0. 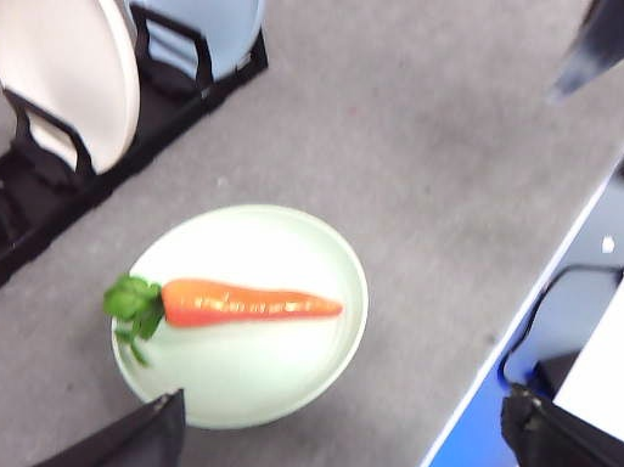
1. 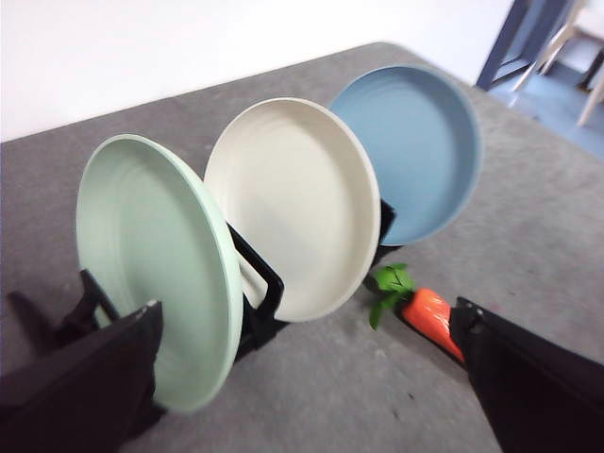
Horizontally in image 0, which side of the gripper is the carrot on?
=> left
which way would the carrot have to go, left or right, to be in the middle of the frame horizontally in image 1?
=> left
